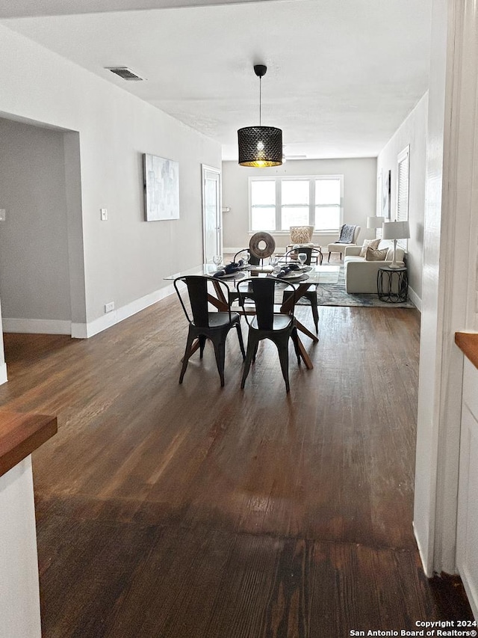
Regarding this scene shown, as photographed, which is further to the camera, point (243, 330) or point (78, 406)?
point (243, 330)

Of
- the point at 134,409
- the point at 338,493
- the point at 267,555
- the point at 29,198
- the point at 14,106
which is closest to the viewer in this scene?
the point at 267,555

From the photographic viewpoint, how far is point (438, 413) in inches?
78.2

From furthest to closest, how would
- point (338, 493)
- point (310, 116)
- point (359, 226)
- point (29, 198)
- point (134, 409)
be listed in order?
1. point (359, 226)
2. point (310, 116)
3. point (29, 198)
4. point (134, 409)
5. point (338, 493)

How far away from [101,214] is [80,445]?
138 inches

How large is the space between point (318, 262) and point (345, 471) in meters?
10.5

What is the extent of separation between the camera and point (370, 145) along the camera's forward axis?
12031 millimetres

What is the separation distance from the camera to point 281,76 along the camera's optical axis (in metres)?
5.82

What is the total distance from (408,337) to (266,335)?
216cm

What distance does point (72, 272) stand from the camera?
5.80 metres

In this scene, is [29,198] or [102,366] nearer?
[102,366]

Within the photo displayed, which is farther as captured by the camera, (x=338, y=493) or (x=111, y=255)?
(x=111, y=255)

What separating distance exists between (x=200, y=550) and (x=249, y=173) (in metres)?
13.7

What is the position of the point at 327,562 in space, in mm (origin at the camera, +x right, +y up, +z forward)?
(326, -897, 2148)

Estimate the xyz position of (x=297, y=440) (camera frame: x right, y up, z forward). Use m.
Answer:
(0.33, -0.68, 3.28)

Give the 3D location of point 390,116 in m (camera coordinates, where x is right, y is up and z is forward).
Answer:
(2.19, 2.91, 8.39)

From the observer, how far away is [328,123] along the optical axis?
29.6 feet

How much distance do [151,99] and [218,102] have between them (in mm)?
822

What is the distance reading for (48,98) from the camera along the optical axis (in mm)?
5055

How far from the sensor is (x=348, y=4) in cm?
391

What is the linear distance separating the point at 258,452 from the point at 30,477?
6.16 ft

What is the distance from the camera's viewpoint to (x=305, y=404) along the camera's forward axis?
3873mm

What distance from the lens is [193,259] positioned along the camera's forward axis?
9.77 m
